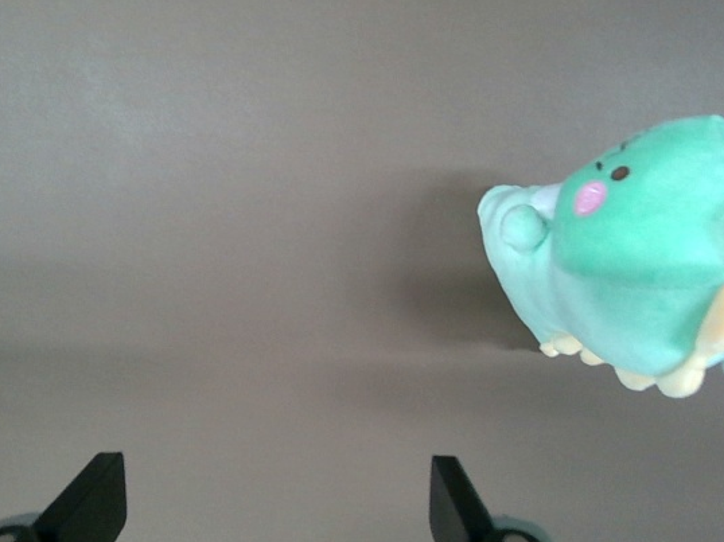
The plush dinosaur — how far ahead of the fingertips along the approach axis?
Approx. 3.2 inches.
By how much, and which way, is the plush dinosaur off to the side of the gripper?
Right 5.9 inches.
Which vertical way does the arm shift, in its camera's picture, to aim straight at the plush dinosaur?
Up.
